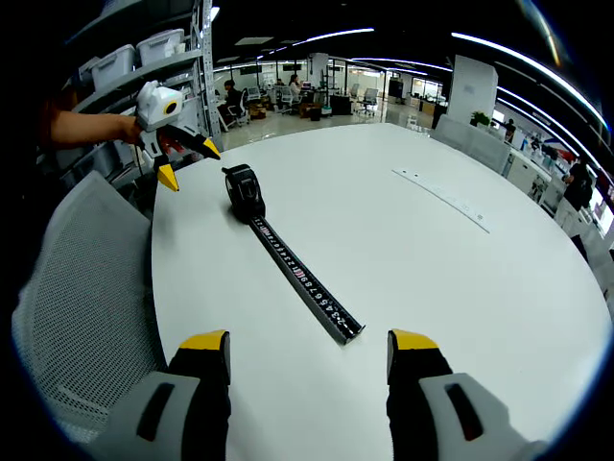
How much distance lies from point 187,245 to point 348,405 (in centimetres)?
32.5

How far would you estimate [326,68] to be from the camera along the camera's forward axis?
409.9cm

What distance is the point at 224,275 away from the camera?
257 mm

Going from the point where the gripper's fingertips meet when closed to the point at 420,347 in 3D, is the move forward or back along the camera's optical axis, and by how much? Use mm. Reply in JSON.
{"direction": "back", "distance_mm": 49}

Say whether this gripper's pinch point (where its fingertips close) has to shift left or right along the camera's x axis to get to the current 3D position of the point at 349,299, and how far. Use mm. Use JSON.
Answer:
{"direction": "right", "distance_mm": 43}

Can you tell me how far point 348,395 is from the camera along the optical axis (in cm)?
15.1

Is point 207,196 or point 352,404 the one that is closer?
point 352,404

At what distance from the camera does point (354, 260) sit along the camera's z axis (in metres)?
0.275

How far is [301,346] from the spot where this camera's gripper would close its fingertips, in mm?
86

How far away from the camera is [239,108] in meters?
3.572

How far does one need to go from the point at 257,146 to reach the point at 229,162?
0.475 feet

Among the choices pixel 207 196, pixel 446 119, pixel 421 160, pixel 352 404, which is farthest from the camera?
pixel 446 119

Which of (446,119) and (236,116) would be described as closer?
(446,119)

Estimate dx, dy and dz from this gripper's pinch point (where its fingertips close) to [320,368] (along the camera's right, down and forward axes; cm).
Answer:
(0.6, 7.0, 4.8)

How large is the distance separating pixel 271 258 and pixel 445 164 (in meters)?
0.667

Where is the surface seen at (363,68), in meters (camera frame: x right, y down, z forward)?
(1.586, -5.097, 4.396)

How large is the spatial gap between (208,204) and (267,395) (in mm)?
366

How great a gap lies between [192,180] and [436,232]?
1.957ft

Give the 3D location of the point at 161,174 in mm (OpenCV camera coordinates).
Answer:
(-237, -100, 248)

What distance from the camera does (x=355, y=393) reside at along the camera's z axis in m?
0.152

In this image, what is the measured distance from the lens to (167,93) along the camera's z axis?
7.94 inches

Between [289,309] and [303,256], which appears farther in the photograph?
[303,256]

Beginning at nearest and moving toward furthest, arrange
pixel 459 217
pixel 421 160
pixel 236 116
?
pixel 459 217, pixel 421 160, pixel 236 116

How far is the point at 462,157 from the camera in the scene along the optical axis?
2.225 ft

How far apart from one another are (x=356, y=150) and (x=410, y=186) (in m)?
0.242

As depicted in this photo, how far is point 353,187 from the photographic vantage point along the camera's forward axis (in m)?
0.416

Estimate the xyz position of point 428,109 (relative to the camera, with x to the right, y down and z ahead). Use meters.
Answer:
(3.495, -3.813, 4.374)
